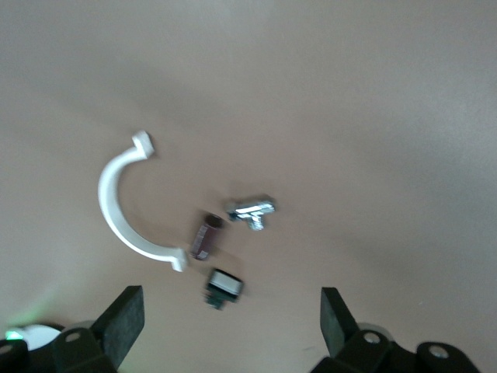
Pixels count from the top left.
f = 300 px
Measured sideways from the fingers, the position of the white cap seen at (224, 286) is 2.9 cm left.
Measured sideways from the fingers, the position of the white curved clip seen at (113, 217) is 18.5 cm left.
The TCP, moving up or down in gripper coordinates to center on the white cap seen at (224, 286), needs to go 9.8 cm down.
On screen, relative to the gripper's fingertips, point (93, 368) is lower.
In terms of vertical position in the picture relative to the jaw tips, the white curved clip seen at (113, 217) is further up.
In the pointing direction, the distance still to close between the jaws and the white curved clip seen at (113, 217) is 26.2 cm.
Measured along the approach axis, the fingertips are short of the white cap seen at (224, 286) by 25.7 cm.
